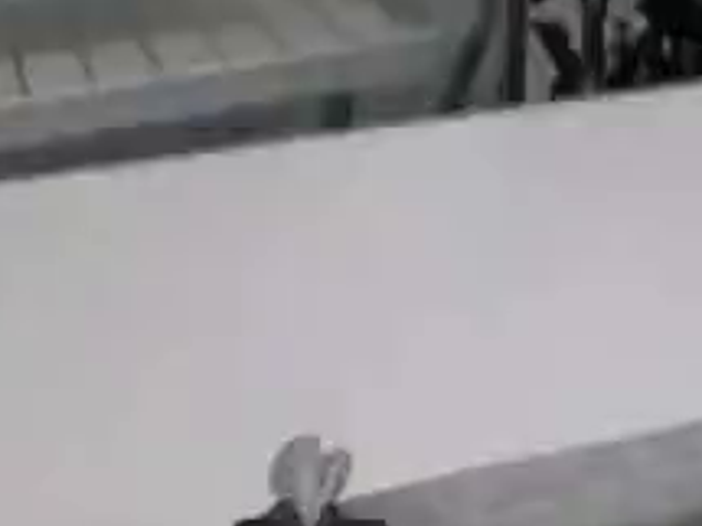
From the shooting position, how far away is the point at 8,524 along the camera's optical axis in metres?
0.315

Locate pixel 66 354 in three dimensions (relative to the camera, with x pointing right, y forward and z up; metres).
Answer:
(-0.109, 0.403, -0.035)

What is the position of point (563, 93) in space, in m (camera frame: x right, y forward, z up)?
(0.219, 1.157, 0.177)

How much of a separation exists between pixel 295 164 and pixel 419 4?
0.485 metres

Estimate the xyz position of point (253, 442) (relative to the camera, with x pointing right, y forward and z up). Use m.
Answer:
(-0.033, 0.350, -0.059)

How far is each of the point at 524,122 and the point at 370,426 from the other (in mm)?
284

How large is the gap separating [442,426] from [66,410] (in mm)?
129

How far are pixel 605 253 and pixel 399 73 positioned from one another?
51.5 cm

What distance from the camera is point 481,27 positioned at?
897mm

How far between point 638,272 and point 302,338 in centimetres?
14.0

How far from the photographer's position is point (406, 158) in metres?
0.561

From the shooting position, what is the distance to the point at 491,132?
1.929ft

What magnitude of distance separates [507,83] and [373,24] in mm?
195

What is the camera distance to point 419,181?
0.534 meters

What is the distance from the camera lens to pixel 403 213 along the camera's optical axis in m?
0.502

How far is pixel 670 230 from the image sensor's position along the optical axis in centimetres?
47.8

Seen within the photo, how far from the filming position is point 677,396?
36.7 centimetres

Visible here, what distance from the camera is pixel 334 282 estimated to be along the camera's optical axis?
44.7cm
